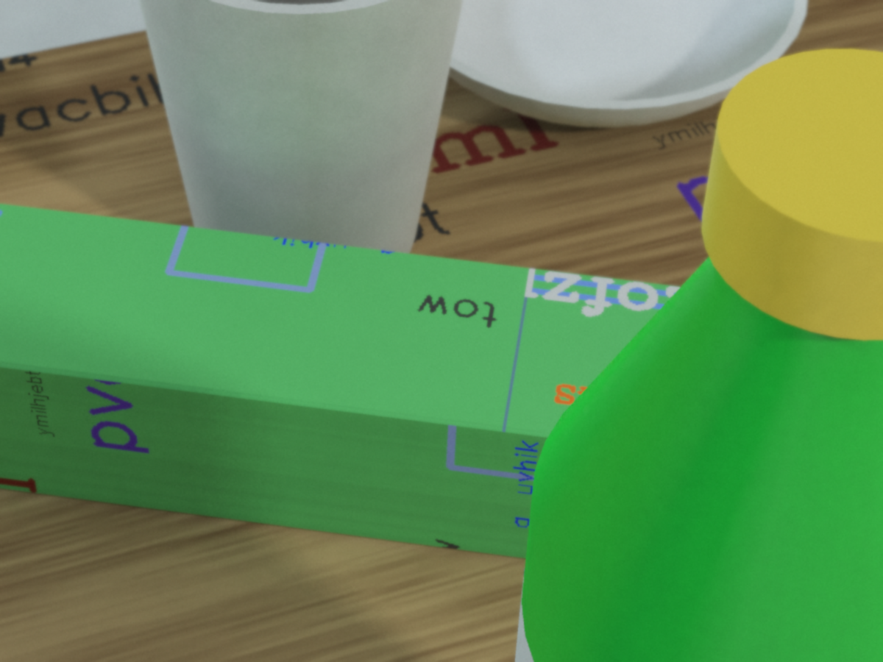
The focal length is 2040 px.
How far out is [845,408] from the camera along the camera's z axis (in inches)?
8.21

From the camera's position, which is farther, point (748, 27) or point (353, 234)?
point (748, 27)

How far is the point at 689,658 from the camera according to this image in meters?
0.22

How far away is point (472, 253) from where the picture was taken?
0.47 m

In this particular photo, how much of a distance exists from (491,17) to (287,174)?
123mm

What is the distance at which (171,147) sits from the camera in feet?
1.61

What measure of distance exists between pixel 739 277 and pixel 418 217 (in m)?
0.26

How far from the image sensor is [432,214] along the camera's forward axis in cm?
47.8

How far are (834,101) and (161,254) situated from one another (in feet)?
0.74

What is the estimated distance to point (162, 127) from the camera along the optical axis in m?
0.50

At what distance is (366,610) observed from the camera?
39.5 cm

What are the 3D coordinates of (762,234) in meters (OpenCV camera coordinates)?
(0.031, -0.009, 0.198)

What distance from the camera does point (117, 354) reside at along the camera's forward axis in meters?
0.39

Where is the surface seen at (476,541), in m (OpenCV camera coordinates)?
(0.007, 0.042, 0.403)

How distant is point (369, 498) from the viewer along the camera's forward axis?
0.40 meters

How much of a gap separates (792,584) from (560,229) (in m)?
0.26

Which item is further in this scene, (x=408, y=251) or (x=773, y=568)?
(x=408, y=251)

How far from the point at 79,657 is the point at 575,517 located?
0.18 meters

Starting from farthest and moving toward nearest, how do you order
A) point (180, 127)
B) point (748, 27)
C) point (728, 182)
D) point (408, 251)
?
point (748, 27) > point (408, 251) > point (180, 127) > point (728, 182)

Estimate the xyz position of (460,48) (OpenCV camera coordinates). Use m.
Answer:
(0.005, -0.071, 0.513)

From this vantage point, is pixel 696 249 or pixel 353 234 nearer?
pixel 353 234

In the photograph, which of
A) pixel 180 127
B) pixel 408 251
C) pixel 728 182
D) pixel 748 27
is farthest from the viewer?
pixel 748 27

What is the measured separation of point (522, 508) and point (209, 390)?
6.4 centimetres
